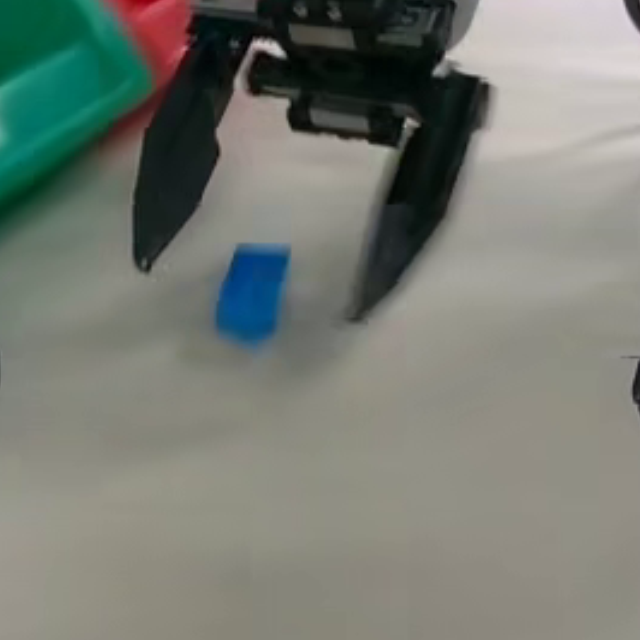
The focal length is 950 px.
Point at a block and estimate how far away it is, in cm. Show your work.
Location: (253, 289)
Edge pixels: (221, 286), (283, 297)
Size in the image = √((283 − 221)² + (297 − 286)²) = 63 px
True size ≈ 1.6 cm
Depth = focal length × true size / size in the image = 950 × 1.6 / 63 = 24.1 cm
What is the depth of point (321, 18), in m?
0.251
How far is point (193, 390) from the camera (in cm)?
22.8
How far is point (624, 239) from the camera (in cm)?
28.8
